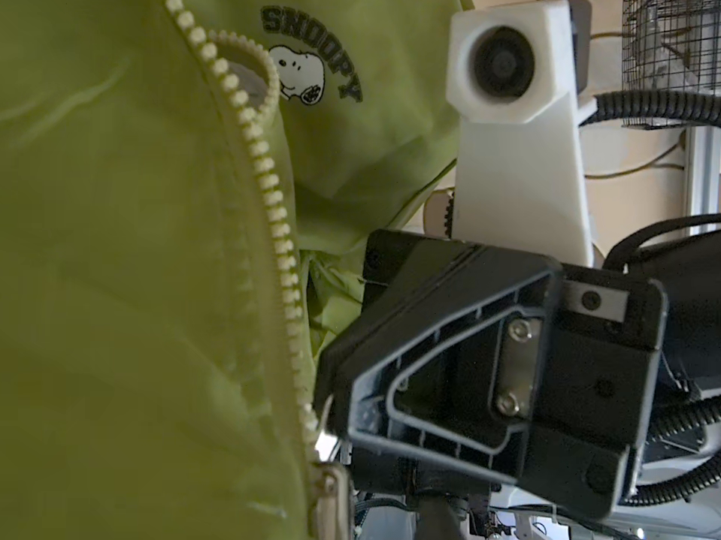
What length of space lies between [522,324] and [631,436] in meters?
0.05

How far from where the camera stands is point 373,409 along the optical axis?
0.418 ft

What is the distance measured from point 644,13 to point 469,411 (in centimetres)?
53.7

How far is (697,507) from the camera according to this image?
16.56 inches

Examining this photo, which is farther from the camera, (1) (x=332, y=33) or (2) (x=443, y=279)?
(1) (x=332, y=33)

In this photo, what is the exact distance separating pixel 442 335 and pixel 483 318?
0.052 ft

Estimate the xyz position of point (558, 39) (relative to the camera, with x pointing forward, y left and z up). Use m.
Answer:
(0.166, -0.067, 0.073)

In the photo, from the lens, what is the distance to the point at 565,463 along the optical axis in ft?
0.54

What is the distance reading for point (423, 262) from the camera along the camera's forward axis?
0.544 feet

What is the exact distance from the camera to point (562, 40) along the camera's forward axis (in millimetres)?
168

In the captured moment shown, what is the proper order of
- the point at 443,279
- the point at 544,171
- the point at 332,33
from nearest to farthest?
the point at 443,279 < the point at 544,171 < the point at 332,33

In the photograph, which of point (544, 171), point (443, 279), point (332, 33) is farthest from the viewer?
point (332, 33)

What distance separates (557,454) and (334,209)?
0.590 ft

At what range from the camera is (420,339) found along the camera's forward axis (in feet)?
0.44

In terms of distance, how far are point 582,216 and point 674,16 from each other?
0.48 m

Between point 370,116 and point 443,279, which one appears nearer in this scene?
point 443,279

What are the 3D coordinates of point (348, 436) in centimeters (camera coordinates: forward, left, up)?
(12.1, 0.3, -3.7)

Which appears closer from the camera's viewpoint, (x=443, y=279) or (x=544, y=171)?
(x=443, y=279)

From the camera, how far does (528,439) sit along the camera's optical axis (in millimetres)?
169

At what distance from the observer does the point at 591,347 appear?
0.17 meters

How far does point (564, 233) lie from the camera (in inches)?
6.98

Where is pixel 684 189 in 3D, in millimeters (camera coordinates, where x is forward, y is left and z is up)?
(656, -422, 99)

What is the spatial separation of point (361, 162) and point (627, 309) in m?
0.16
